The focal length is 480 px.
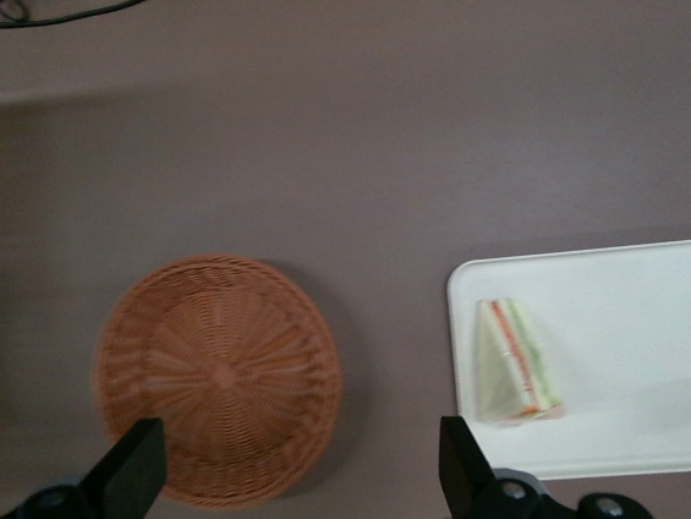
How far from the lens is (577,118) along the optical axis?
56.4 centimetres

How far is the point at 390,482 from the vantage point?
57.1cm

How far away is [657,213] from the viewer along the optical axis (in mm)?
549

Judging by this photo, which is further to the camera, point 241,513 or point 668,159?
point 241,513

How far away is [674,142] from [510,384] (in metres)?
0.35

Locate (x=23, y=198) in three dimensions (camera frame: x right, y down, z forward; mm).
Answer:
(-427, -80, 642)

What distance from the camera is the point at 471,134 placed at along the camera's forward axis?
577 millimetres

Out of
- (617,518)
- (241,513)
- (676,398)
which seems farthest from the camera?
(241,513)

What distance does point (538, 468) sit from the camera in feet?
1.81

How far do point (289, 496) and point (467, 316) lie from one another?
1.026 feet

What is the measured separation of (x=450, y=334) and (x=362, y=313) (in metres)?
0.11

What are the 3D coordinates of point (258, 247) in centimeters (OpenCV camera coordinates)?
(-10.9, -1.5, 60.0)

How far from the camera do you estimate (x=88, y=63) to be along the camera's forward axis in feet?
2.10

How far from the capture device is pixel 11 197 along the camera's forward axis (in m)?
0.64

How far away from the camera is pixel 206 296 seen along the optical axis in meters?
0.59

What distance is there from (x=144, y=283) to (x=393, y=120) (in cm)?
35.6

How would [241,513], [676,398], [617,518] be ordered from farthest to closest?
[241,513]
[676,398]
[617,518]

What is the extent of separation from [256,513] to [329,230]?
36.3cm

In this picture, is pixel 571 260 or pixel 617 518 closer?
pixel 617 518

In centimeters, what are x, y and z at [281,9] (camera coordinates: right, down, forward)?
(-8.1, -32.0, 61.2)

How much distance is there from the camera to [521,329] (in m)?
0.56

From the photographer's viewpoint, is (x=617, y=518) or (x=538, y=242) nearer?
(x=617, y=518)

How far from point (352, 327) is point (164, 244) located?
264 millimetres
